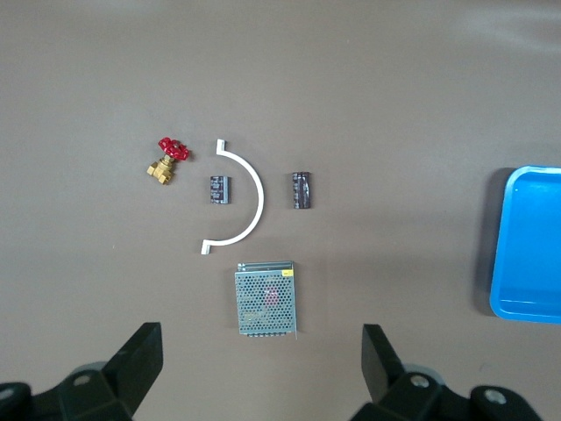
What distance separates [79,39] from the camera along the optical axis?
57.6 cm

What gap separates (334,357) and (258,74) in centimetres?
52.3

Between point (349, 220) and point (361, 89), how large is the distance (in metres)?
0.226

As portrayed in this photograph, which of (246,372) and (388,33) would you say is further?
(246,372)

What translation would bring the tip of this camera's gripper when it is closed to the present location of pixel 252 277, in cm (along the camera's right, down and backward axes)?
(-4.1, 4.4, -40.8)

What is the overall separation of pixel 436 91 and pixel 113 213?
0.603 m

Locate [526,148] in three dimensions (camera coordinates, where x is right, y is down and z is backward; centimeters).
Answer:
(42.1, -11.4, -58.3)

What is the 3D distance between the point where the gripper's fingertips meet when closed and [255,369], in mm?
517

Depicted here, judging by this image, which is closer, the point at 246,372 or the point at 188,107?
the point at 188,107

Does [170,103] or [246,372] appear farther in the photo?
[246,372]

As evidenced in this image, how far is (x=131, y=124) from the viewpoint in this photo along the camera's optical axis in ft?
1.931

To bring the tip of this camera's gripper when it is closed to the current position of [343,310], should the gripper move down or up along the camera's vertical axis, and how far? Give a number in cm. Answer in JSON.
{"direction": "down", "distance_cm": 11.1}

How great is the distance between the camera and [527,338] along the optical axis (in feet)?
2.017

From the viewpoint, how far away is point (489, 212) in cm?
59.4

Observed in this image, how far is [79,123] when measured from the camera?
589 mm

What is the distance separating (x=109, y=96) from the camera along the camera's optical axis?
585mm

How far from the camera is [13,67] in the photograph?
0.581 m

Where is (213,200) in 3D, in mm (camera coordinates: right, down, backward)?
(-118, -23, -573)

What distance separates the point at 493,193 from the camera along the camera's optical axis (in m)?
0.591

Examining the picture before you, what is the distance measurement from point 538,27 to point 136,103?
0.691 metres

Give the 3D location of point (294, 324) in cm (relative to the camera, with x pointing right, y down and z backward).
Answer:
(1.9, 19.1, -58.5)

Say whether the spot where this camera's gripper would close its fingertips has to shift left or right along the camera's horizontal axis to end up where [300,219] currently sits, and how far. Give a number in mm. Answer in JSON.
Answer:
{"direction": "right", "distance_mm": 40}

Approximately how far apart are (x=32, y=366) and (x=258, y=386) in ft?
1.393

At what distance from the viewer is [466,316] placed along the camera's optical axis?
612mm

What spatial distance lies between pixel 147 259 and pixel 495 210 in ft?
2.050
